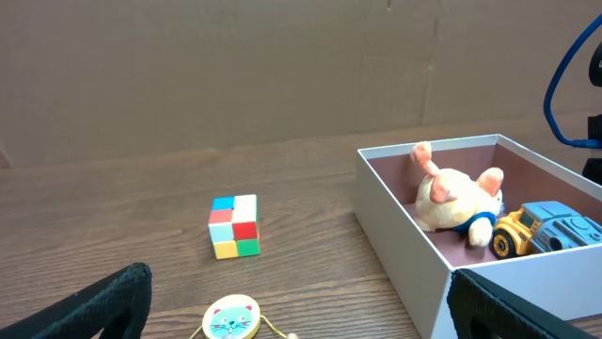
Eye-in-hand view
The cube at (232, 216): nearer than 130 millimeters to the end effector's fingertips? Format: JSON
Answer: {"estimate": false}
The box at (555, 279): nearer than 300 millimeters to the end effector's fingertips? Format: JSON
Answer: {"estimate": true}
